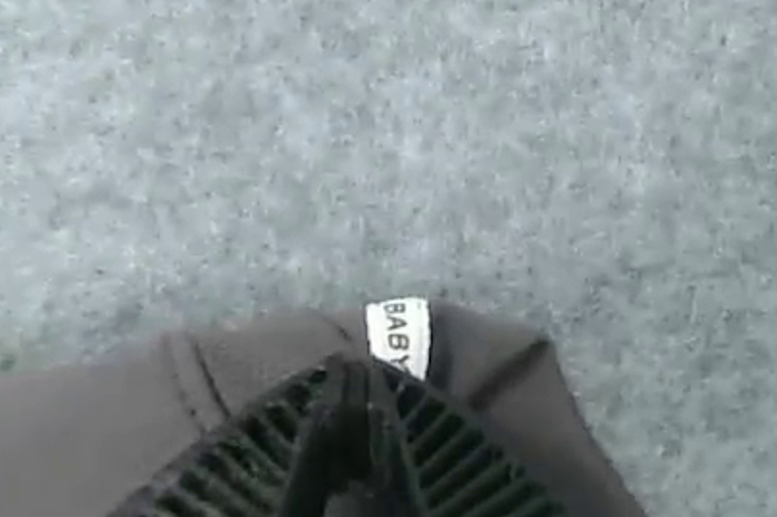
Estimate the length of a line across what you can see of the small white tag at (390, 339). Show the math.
Real span: about 1.0 cm
Endpoints: (368, 339), (429, 339)
Apparent span = 429 - 368 = 61 px
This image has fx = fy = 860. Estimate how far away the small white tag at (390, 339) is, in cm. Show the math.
Distance = focal length * real span / apparent span = 860 * 1.0 / 61 = 14.1 cm
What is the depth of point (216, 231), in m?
0.156
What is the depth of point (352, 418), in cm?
12.8
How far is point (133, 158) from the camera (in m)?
0.158
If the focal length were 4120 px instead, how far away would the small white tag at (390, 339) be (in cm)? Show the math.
Distance = focal length * real span / apparent span = 4120 * 1.0 / 61 = 67.5 cm
